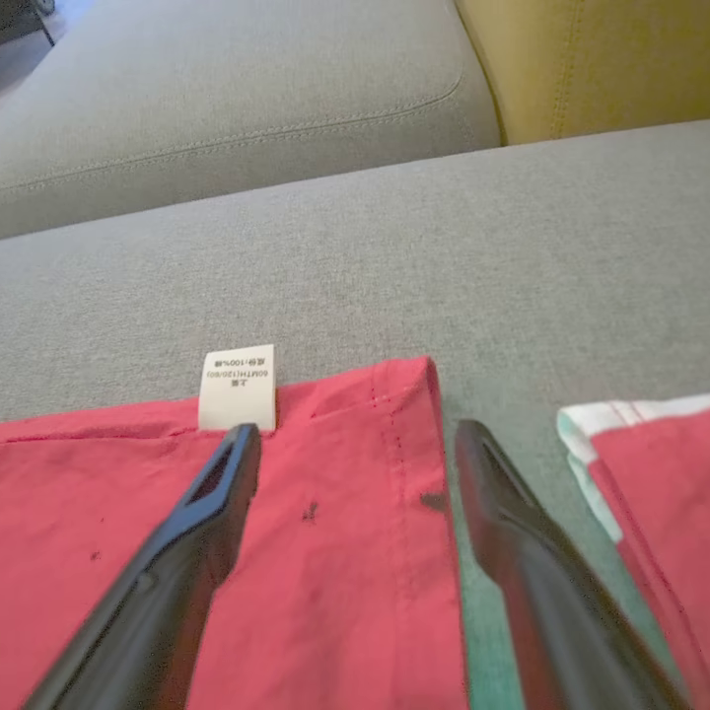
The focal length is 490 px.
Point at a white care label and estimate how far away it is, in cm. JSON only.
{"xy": [237, 388], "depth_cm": 17.1}
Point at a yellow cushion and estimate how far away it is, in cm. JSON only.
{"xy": [702, 49], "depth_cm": 32.1}
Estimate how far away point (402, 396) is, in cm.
15.0
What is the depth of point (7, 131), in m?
0.48
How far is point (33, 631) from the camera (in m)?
0.14
